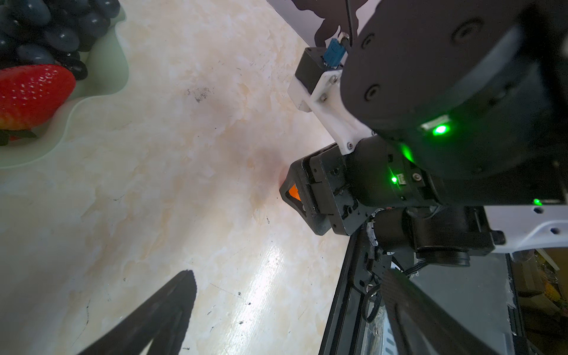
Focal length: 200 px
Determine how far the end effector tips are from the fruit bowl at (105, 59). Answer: Approximately 22.1 cm.
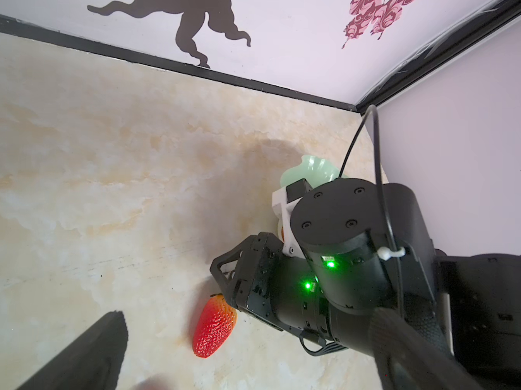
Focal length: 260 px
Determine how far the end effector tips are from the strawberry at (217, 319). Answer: Approximately 21.0 cm.
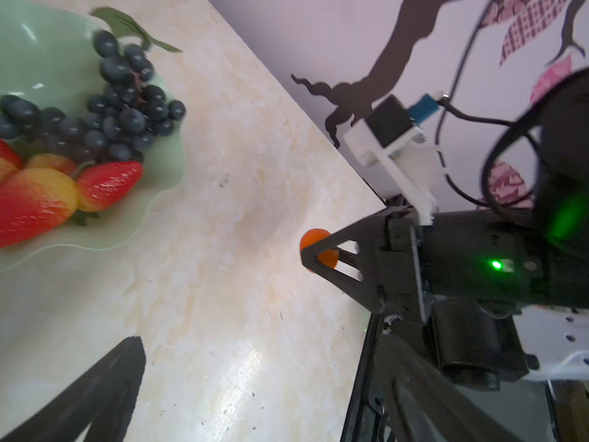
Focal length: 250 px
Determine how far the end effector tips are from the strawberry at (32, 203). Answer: Approximately 17.4 cm.
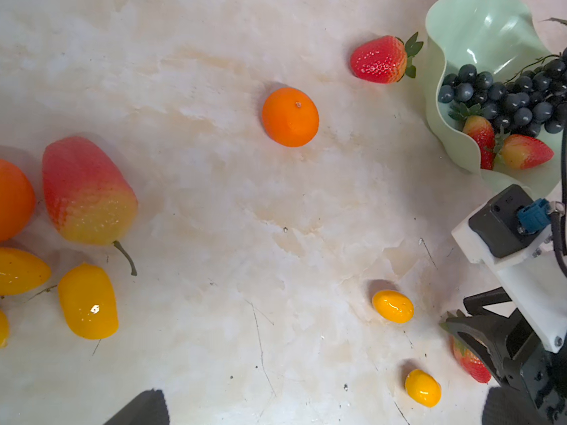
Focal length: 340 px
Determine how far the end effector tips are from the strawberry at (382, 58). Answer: Approximately 29.2 cm.
